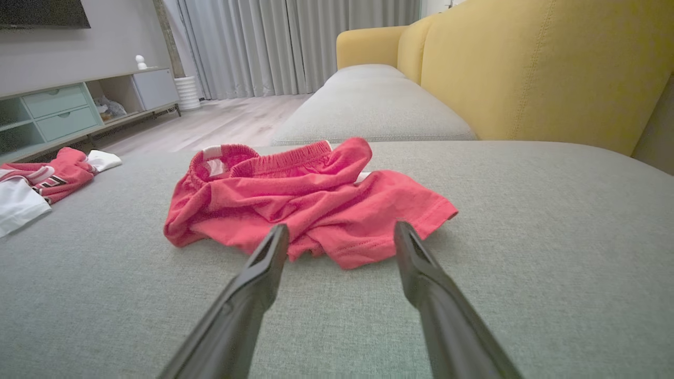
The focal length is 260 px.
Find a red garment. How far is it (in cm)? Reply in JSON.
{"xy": [306, 200], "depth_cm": 22.2}
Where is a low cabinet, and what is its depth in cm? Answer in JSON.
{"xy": [63, 105], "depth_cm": 169.4}
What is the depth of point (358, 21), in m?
3.189
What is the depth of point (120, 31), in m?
2.410
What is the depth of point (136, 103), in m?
2.344
